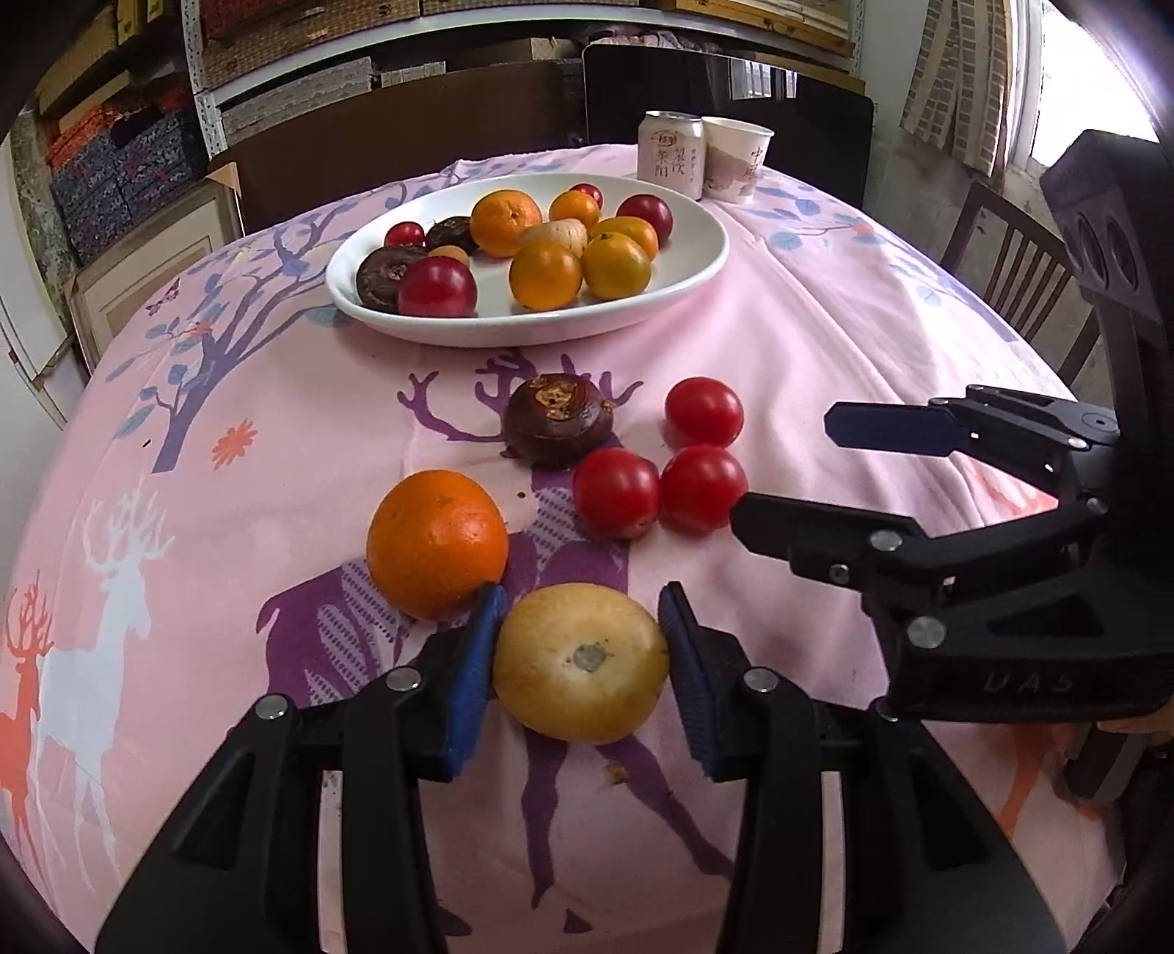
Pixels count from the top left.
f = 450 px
Of the white plate at (679, 287) and the orange at (437, 544), which is a longer way from the camera? Tell me briefly.
The white plate, by depth.
how wide the dark brown fruit at (558, 419) is? Use cm. Tell me briefly.
About 4cm across.
What's the distance from my viewpoint to the dark brown fruit at (558, 419)? Use cm. Tell me briefly.
Somewhere near 16cm.
How distant is the orange at (437, 544) from the dark brown fruit at (558, 419)? Use cm. Tell me briefly.
Best guess: 7cm.
How far is the white plate at (679, 287) to the yellow fruit at (580, 665)? Use cm. Tell me briefly.
approx 17cm
please estimate depth for the paper cup at (736, 158)
Use cm. Tell me briefly.
32cm, roughly.
